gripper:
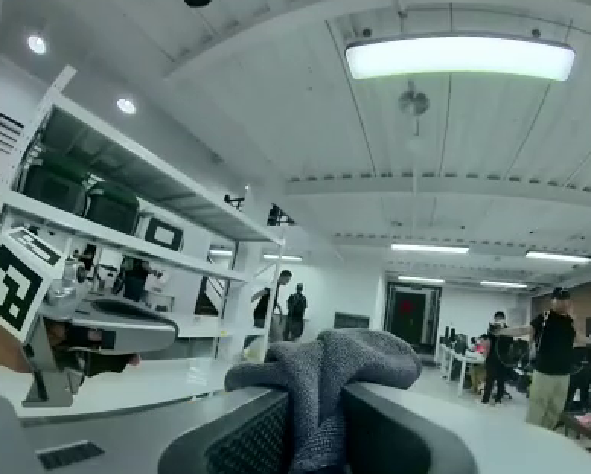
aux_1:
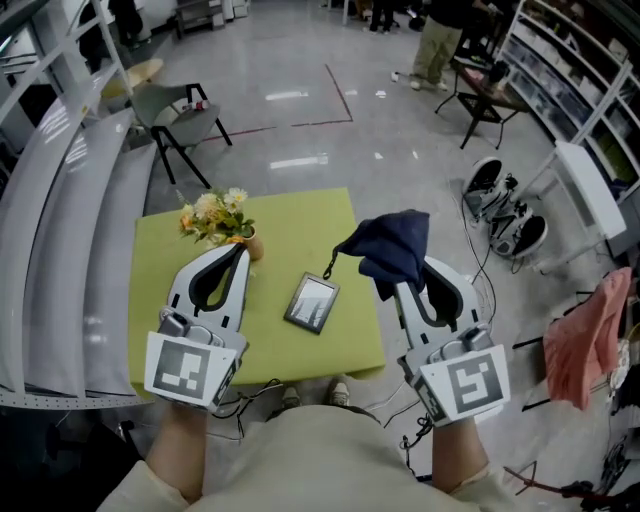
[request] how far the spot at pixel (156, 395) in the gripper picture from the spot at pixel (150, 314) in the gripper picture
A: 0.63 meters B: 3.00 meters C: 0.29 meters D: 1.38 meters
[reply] D
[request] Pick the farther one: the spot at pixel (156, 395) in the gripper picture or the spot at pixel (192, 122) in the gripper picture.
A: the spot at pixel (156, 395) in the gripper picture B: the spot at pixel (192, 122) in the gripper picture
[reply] B
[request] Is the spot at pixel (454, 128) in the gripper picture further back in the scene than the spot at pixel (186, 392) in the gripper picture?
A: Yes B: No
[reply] A
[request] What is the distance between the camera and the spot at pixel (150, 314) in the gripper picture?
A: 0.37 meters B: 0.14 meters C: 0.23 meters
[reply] C
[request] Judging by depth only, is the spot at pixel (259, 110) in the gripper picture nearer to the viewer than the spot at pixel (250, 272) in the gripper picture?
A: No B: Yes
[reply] B
